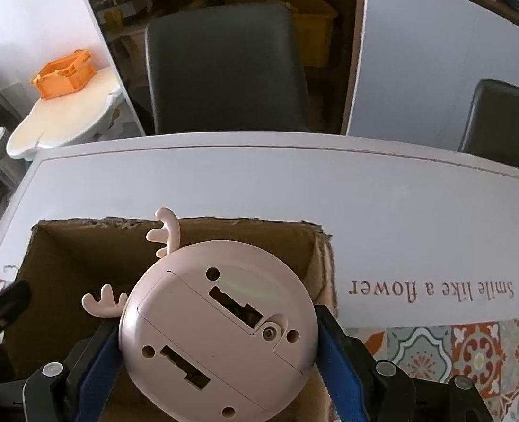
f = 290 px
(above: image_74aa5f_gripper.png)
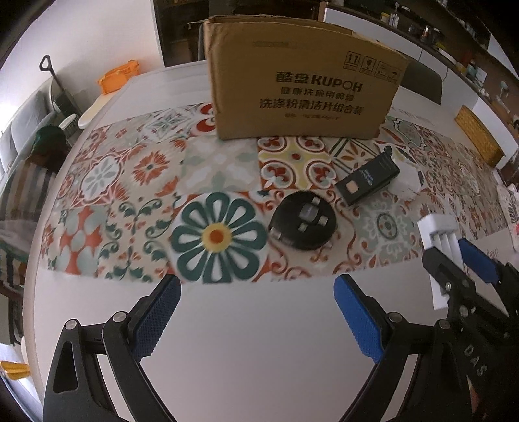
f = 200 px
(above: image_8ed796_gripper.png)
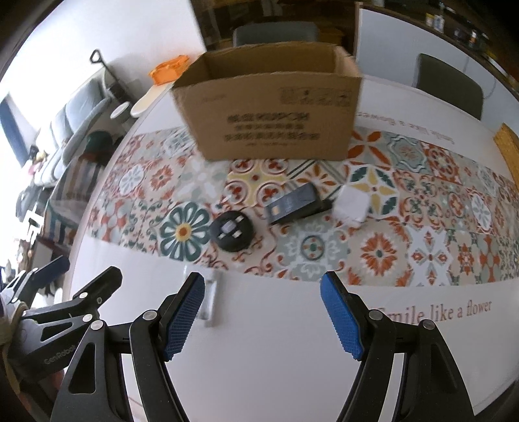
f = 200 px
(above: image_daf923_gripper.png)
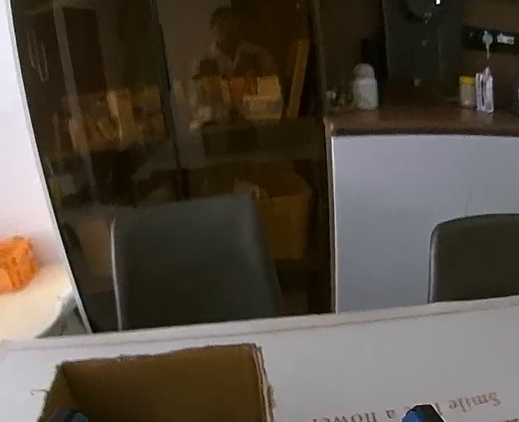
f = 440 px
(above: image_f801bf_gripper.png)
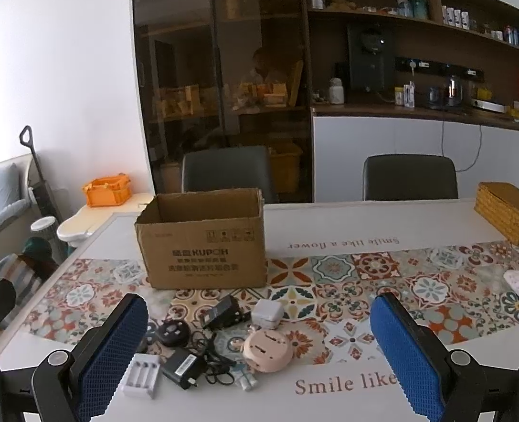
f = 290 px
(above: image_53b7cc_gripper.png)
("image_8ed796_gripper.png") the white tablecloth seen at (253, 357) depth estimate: 0.131 metres
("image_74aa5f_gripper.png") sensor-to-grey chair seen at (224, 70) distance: 0.658 metres
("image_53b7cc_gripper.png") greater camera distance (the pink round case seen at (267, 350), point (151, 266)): Point (151, 266)
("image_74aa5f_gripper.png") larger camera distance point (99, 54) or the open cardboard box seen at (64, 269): Point (99, 54)
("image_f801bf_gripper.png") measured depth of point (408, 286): 1.218 metres
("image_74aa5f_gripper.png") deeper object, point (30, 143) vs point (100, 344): Point (30, 143)
